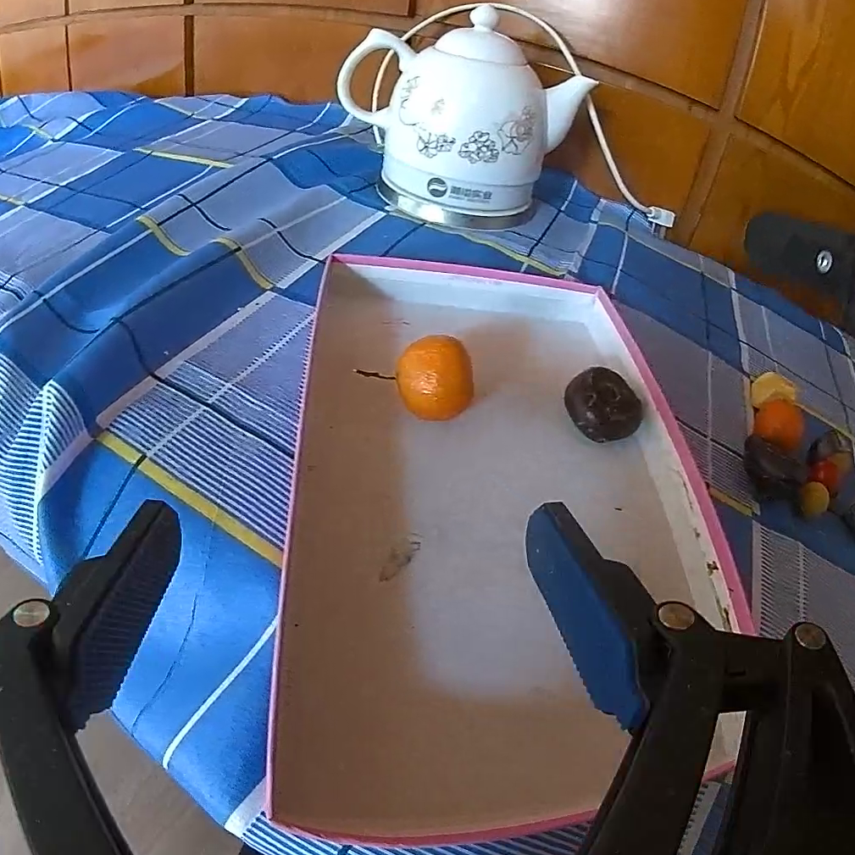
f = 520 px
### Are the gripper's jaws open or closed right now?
The gripper is open, with its jaws spread wide apart.

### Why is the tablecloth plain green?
It's actually mostly blue plaid.

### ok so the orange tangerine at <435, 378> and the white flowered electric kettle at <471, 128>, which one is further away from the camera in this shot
The white flowered electric kettle

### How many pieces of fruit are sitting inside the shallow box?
There are two pieces of fruit in the box.

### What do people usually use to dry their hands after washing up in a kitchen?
A towel or paper towel.

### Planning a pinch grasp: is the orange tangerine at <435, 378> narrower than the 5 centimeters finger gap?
Yes

